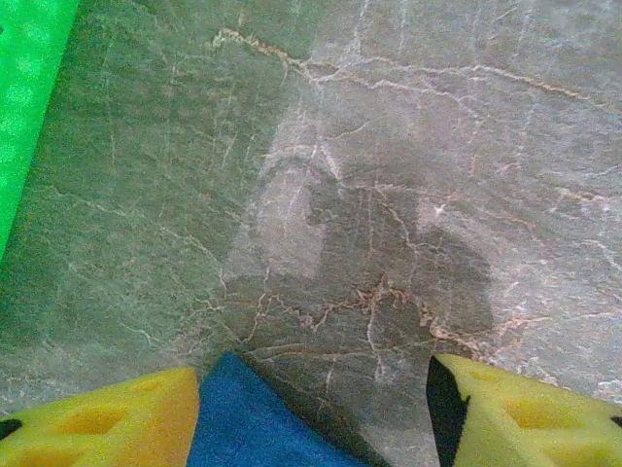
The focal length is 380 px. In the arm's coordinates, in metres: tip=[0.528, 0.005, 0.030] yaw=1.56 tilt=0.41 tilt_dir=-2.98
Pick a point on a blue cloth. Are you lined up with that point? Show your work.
Blue cloth: pixel (247, 428)
Where the gripper would land: (314, 358)
Error right in the picture: about -0.017 m
Error up in the picture: about -0.016 m
Picture right, in the arm's axes = (cos(yaw), sin(yaw)) = (cos(1.56), sin(1.56)) = (0.011, 1.000)
Picture up, in the arm's axes = (-sin(yaw), cos(yaw)) = (-1.000, 0.011)
Move = error right * picture right + error up * picture up = -0.017 * (0.011, 1.000) + (-0.016) * (-1.000, 0.011) = (0.016, -0.017) m
New position = tip + move = (0.528, 0.005) + (0.016, -0.017) = (0.544, -0.012) m
Length of the move = sqrt(0.016^2 + (-0.017)^2) = 0.023 m
Lined up (within 0.02 m)? 0.023 >= 0.02, so no
